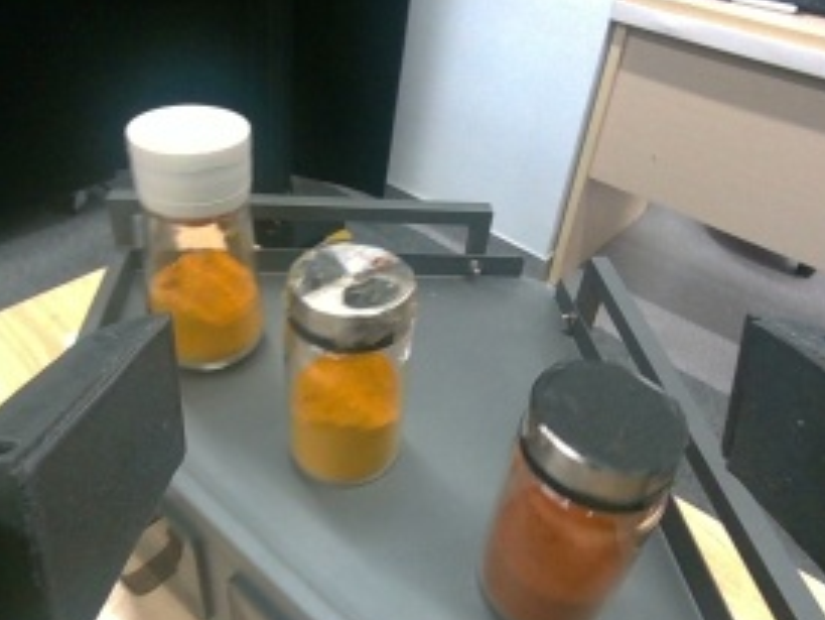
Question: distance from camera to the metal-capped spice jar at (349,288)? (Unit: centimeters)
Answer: Somewhere near 27.1 cm.

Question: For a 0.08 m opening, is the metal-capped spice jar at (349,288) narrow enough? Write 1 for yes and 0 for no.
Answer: 1

